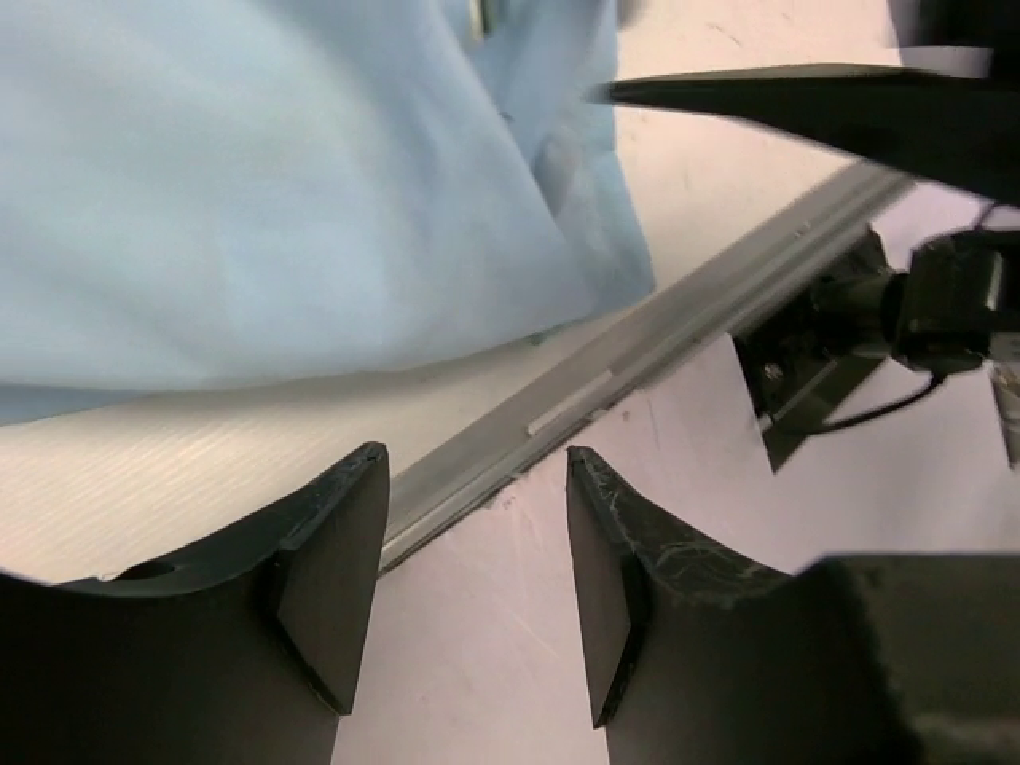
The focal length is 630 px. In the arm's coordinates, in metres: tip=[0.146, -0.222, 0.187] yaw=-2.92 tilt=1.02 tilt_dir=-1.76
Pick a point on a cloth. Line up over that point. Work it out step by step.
Cloth: pixel (260, 192)
Going straight down, the gripper lands at: (290, 428)
Offset right in the picture: about -0.033 m
Offset up in the picture: about 0.079 m
Picture right, in the arm's axes = (cos(yaw), sin(yaw)) = (cos(-2.92), sin(-2.92)) = (-0.976, -0.220)
Picture up, in the arm's axes = (-sin(yaw), cos(yaw)) = (0.220, -0.976)
Move = offset right * picture right + offset up * picture up = -0.033 * (-0.976, -0.220) + 0.079 * (0.220, -0.976) = (0.050, -0.070) m
Goal = tip + move = (0.146, -0.222) + (0.050, -0.070) = (0.196, -0.292) m
Distance to move = sqrt(0.050^2 + (-0.070)^2) = 0.086 m
Lined up to begin with (within 0.02 m)? 0.086 >= 0.02, so no
